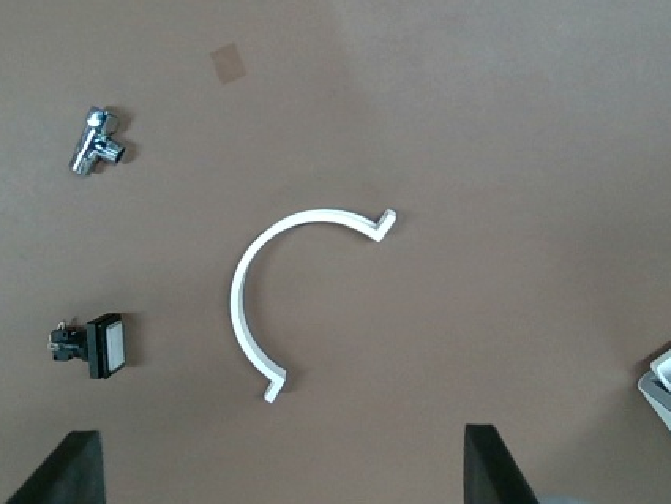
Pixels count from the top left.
Estimate how far from the lens the point at column 104, row 356 is. Use a full sentence.
In camera coordinates, the point at column 104, row 356 has a depth of 52.7cm.
So how far away from us is the point at column 7, row 449 in this picture? Tell me briefly.
The depth of the point at column 7, row 449 is 57.3cm.
Find out if the point at column 389, row 146 is farther than 30cm from the camera
Yes
Please verify whether the lens is less than 100cm from the point at column 120, row 468.
Yes
Looking at this photo, what's the depth of the point at column 228, row 403? Use a full sentence.
Judging by eye, the point at column 228, row 403 is 56.7cm from the camera.
In this picture, how far from the camera is the point at column 490, row 422? Use a full sentence.
Measured from the camera, the point at column 490, row 422 is 57.2cm away.
How far is the point at column 409, row 117 from me, looking through this camera? Tell me briefly.
The depth of the point at column 409, row 117 is 52.4cm.
Please compute the straight-line distance between the point at column 389, row 146 and the point at column 228, row 403. Use a full sentence.
The real-world distance between the point at column 389, row 146 and the point at column 228, row 403 is approximately 27.4cm.
